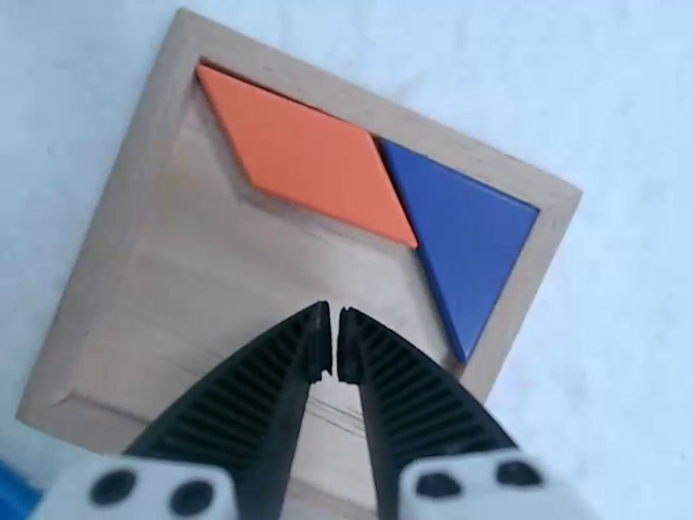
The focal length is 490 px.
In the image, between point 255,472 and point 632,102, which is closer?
point 255,472

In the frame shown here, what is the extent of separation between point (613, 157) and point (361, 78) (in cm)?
8.1

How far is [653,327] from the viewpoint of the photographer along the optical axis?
0.506 feet

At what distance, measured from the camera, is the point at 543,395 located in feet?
0.505

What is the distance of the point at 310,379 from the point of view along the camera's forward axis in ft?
0.390

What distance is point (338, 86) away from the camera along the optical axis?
0.142 meters

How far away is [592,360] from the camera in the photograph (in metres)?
0.154

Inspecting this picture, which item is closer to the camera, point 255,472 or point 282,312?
point 255,472

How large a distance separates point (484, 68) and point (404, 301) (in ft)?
0.244

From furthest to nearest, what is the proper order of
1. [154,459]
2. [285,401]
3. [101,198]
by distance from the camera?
1. [101,198]
2. [285,401]
3. [154,459]

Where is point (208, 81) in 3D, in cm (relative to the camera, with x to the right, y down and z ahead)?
(-4.2, -5.1, 13.9)

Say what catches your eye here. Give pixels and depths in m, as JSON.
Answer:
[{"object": "orange parallelogram", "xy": [305, 150], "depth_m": 0.141}, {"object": "large blue triangle", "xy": [465, 237], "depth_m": 0.143}]

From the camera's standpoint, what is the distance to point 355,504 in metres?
0.151

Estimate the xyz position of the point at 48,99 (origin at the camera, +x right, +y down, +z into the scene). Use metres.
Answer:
(-0.089, -0.047, 0.141)

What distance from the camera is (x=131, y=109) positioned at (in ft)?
0.468

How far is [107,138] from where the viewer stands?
0.143m

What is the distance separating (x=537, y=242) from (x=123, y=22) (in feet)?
0.450

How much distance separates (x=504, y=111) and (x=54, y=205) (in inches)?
5.35
